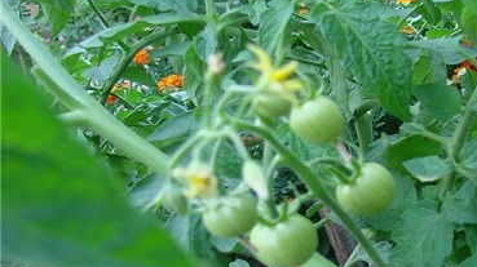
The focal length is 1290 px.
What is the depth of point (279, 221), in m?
0.488
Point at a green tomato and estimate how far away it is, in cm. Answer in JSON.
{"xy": [285, 241], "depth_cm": 48.1}
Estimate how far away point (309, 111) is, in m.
0.491
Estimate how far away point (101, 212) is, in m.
0.333
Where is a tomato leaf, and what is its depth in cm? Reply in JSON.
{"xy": [369, 49], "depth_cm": 62.5}
